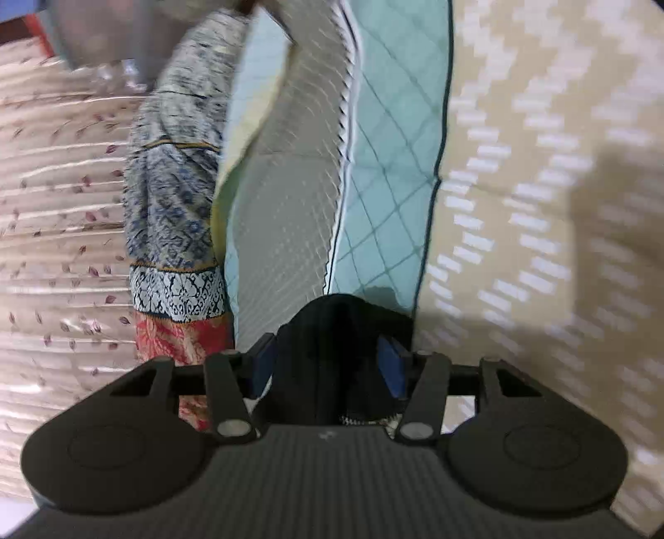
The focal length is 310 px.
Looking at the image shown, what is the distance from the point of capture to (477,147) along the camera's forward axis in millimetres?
94

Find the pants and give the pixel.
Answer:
[332, 331]

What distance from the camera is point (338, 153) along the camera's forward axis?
173mm

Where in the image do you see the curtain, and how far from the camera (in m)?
(62, 207), 0.807 m

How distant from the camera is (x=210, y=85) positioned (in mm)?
375

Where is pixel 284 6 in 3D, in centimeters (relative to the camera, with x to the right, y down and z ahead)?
(-4.0, -25.6, 22.3)

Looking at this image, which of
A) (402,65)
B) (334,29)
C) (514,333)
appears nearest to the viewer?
(514,333)

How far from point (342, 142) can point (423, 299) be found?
0.329 ft

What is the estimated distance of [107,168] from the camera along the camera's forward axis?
880 mm

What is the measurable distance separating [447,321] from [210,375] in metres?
0.089

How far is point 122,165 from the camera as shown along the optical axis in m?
0.912

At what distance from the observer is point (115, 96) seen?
2.619 feet

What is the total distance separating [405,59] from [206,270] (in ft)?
1.595

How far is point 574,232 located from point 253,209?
0.287 metres

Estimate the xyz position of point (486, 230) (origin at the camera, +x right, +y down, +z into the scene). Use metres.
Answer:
(0.056, -0.012, 0.096)

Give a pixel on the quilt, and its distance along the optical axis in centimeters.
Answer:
(174,215), 48.5 centimeters

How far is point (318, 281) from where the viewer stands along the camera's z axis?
211 millimetres

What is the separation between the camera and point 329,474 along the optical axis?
44 millimetres

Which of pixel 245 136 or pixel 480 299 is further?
pixel 245 136

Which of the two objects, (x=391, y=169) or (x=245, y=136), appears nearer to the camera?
(x=391, y=169)
